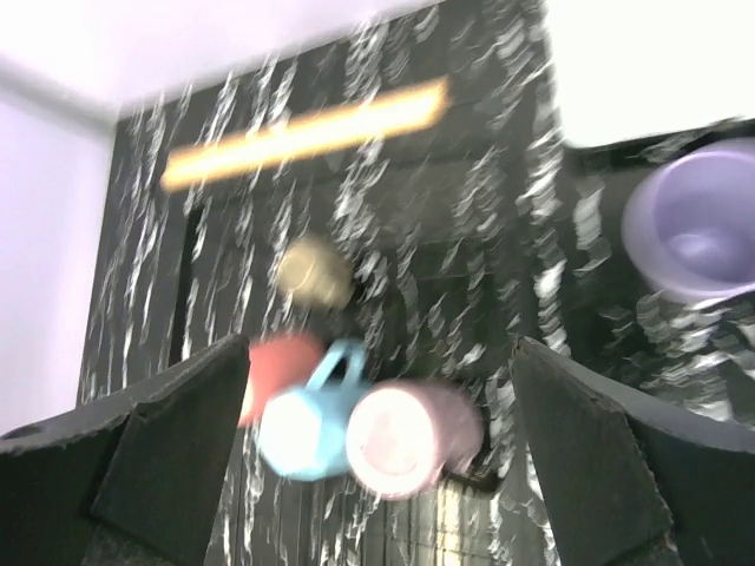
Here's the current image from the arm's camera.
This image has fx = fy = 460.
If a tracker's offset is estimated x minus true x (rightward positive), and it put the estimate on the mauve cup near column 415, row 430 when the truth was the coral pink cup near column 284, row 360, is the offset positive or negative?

Positive.

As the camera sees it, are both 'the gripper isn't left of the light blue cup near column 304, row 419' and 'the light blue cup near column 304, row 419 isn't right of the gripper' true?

Yes.

